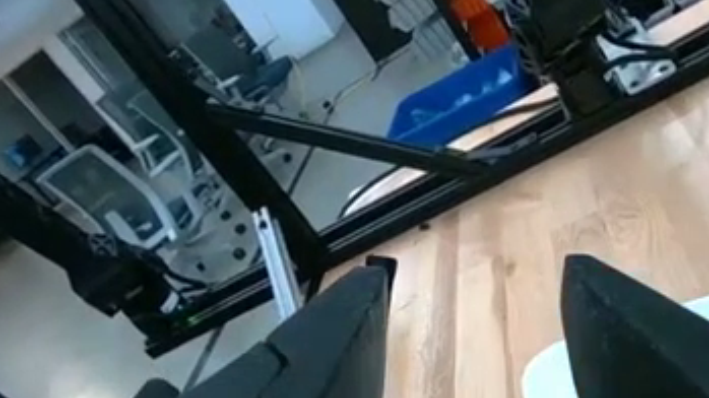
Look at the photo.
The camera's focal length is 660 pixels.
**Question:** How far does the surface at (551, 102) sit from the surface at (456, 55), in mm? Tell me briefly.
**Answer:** The surface at (456, 55) and the surface at (551, 102) are 2351mm apart.

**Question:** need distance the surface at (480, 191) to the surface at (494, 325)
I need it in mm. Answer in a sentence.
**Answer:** A straight line from the surface at (480, 191) to the surface at (494, 325) would be 225mm long.

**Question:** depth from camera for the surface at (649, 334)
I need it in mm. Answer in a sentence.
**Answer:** The image puts the surface at (649, 334) at a depth of 74mm.

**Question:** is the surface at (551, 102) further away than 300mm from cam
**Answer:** Yes.

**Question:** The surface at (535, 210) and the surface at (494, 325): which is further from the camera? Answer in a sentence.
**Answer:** In this photo, of the surface at (535, 210) and the surface at (494, 325), the more distant one is the surface at (535, 210).

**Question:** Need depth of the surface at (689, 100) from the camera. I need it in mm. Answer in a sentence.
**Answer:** By my estimate, the surface at (689, 100) is 599mm from the camera.

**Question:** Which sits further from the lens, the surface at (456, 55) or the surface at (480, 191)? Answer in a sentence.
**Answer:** Of the two, the surface at (480, 191) and the surface at (456, 55), the farther is the surface at (456, 55).

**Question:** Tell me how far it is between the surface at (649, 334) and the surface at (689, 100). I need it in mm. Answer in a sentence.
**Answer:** A straight line from the surface at (649, 334) to the surface at (689, 100) would be 607mm long.

